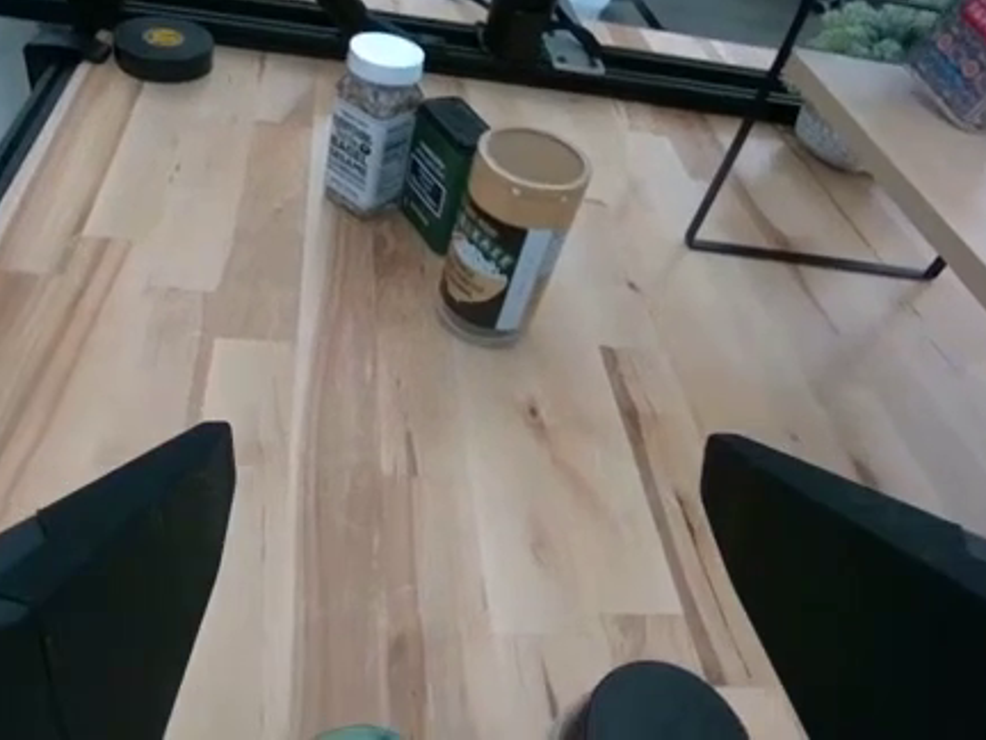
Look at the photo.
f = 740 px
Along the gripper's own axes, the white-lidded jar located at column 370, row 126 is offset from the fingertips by 0.030 metres left, 0.015 metres up and 0.365 metres forward.
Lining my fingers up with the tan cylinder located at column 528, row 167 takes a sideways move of 0.053 metres right.
